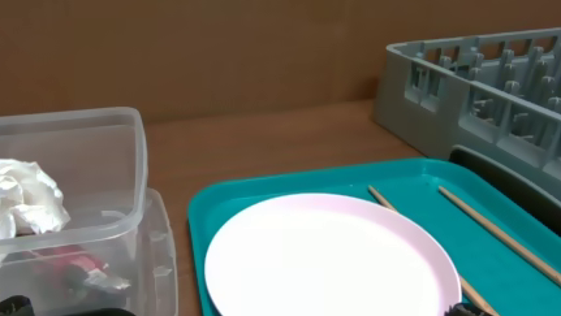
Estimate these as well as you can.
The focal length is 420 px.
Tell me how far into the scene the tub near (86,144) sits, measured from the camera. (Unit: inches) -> 14.5 in.
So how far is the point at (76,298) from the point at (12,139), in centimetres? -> 18.7 cm.
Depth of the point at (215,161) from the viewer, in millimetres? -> 504 mm.
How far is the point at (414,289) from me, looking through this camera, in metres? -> 0.324 m.
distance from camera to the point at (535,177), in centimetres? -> 40.9 cm.
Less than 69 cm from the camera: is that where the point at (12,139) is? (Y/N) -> Y.
